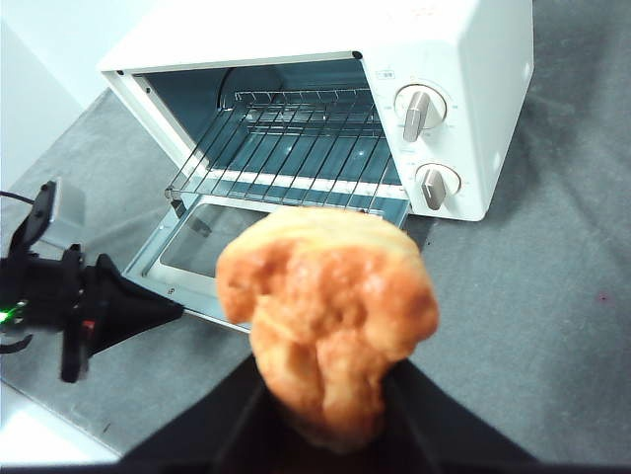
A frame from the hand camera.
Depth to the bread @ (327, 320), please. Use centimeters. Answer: 8.3 cm
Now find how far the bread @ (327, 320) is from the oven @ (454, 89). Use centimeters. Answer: 24.2 cm
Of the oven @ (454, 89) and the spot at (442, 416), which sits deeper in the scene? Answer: the oven @ (454, 89)
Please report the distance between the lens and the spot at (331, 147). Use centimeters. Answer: 52.0 cm
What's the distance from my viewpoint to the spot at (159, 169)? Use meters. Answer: 0.677 m
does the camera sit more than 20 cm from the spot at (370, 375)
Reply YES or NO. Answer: NO
